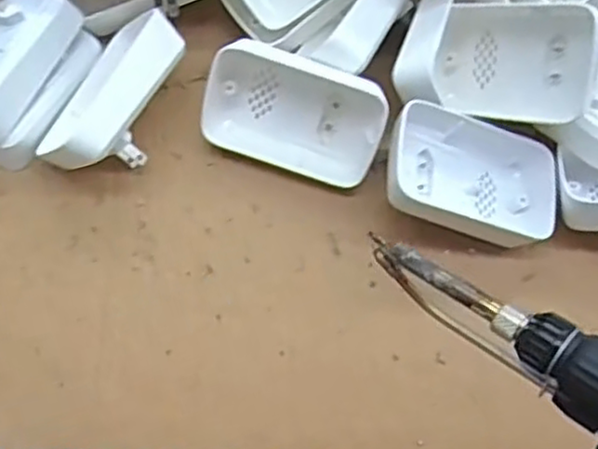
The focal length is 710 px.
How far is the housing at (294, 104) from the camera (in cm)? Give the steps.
Opposite edges: (206, 83), (380, 142)
True size ≈ 10.1 cm
Size in the image = √((380 - 206)² + (142 - 83)²) = 184 px
Distance = focal length · true size / size in the image = 710 · 10.1 / 184 = 39.0 cm
